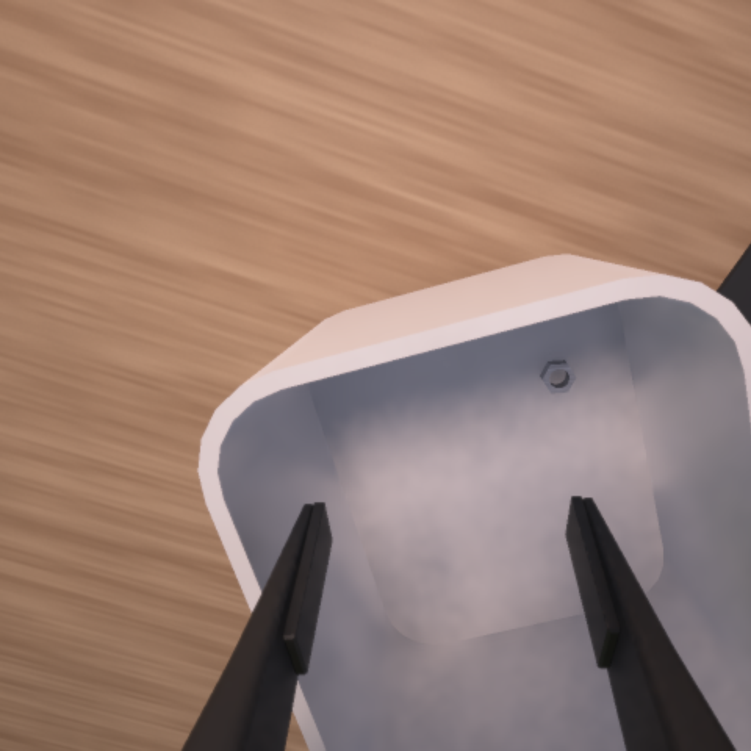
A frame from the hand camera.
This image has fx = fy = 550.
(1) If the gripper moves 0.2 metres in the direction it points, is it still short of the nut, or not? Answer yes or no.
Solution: No
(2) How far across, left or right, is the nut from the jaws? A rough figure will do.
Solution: Around 0.04 metres right.
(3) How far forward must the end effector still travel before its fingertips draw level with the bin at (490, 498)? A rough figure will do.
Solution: 0.06 metres or so.
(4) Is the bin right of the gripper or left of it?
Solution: Easy: right.
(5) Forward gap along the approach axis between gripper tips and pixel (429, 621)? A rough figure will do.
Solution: Looks like 0.04 metres.
